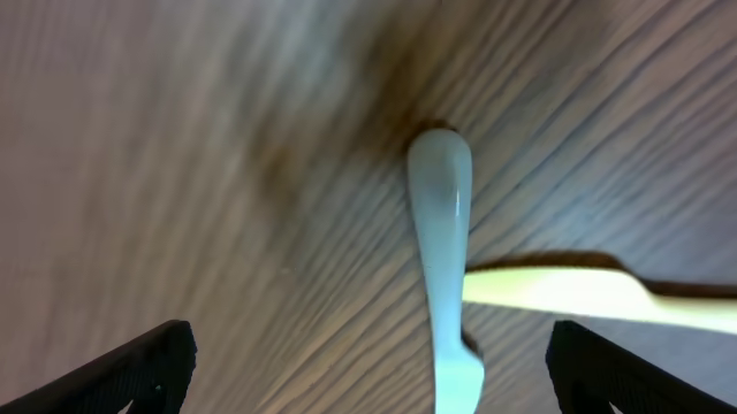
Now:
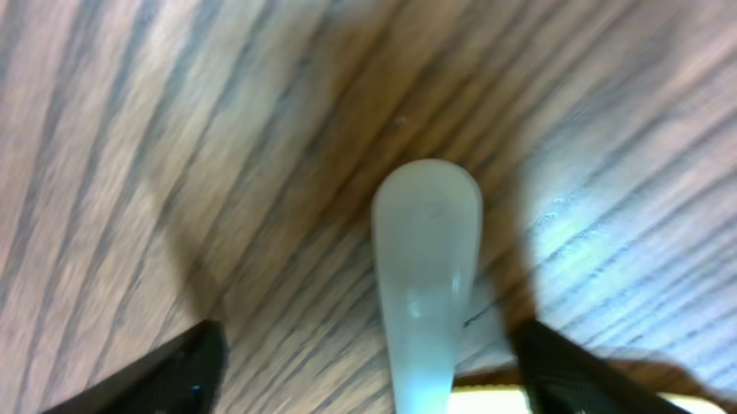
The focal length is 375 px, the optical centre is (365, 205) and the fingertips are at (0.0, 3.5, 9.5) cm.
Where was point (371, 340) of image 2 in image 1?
[407, 248]
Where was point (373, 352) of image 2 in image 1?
[408, 257]
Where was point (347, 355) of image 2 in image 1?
[388, 261]
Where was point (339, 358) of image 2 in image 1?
[382, 264]
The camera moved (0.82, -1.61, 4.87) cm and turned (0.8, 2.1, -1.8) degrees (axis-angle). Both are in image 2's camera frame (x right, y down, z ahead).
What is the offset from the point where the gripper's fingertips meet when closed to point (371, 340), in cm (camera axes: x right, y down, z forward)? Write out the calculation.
In image 1: (407, 248)
Lens distortion: small
Corrected for the turn = (407, 248) rotated by (-0.8, -2.1, 1.8) degrees = (392, 254)
Shift in y = 254 - 340 = -86 px
Pixels from centre = 254 - 205 = 49 px
Depth = (focal length * move down - pixels from centre * move ahead) / shift = (375 * (-1.61) - 49 * 4.87) / (-86) = (-603.75 - 238.63) / (-86) = -842.38 / (-86) = 9.8 cm
Right of the camera = (x - centre x) * depth / focal length = (371 - 365) * 9.8 / 375 = 0.2 cm
Down from the camera = (y - centre y) * depth / focal length = (340 - 205) * 9.8 / 375 = 3.5 cm
Offset = (right, down, depth) - fingertips = (0.2, 3.5, 9.8) - (0.0, 3.5, 9.5) = (0.2, 0.0, 0.3) cm
If I closed now, would that point be between the fingertips? yes
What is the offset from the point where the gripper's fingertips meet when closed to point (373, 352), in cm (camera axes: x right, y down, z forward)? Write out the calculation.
In image 1: (408, 257)
Lens distortion: small
Corrected for the turn = (408, 257) rotated by (-0.8, -2.1, 1.8) degrees = (392, 263)
Shift in y = 263 - 352 = -89 px
Pixels from centre = 263 - 205 = 58 px
Depth = (focal length * move down - pixels from centre * move ahead) / shift = (375 * (-1.61) - 58 * 4.87) / (-89) = (-603.75 - 282.46) / (-89) = -886.21 / (-89) = 10.0 cm
Right of the camera = (x - centre x) * depth / focal length = (373 - 365) * 10.0 / 375 = 0.2 cm
Down from the camera = (y - centre y) * depth / focal length = (352 - 205) * 10.0 / 375 = 3.9 cm
Offset = (right, down, depth) - fingertips = (0.2, 3.9, 10.0) - (0.0, 3.5, 9.5) = (0.2, 0.4, 0.5) cm
If I closed now, would that point be between the fingertips? yes
